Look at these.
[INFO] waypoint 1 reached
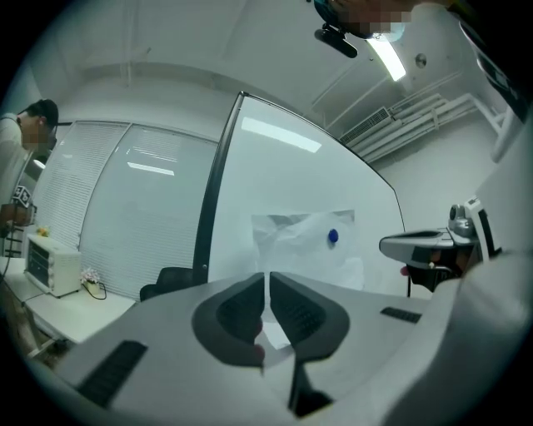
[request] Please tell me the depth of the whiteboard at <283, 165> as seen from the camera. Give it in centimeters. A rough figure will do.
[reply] approx. 25 cm
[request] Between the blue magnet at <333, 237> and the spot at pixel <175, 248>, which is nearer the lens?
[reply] the blue magnet at <333, 237>
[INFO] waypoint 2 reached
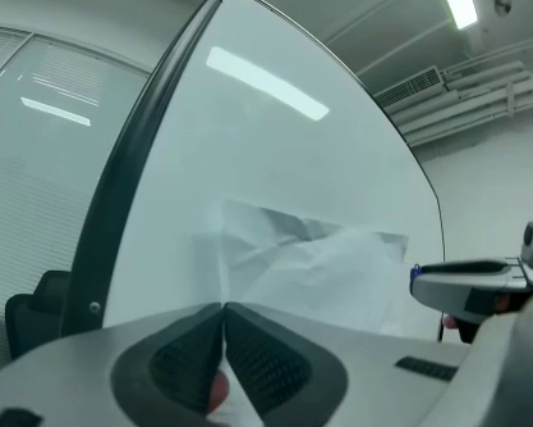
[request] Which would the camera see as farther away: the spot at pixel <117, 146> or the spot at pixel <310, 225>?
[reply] the spot at pixel <310, 225>
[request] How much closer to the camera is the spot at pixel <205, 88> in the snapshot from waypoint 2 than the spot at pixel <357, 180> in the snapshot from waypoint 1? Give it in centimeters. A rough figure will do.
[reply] 27 cm
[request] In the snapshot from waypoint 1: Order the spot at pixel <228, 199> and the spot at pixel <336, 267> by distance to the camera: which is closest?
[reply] the spot at pixel <228, 199>
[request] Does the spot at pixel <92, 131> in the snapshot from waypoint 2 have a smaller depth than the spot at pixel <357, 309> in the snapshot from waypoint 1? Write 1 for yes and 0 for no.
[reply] 0
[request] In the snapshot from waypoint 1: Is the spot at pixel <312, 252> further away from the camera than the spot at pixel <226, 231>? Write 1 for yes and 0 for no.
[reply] 1
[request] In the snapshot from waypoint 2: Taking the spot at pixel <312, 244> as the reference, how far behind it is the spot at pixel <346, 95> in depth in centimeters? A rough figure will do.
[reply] approx. 14 cm
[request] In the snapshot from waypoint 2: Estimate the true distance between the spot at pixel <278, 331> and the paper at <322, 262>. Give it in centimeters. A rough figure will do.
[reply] approx. 10 cm
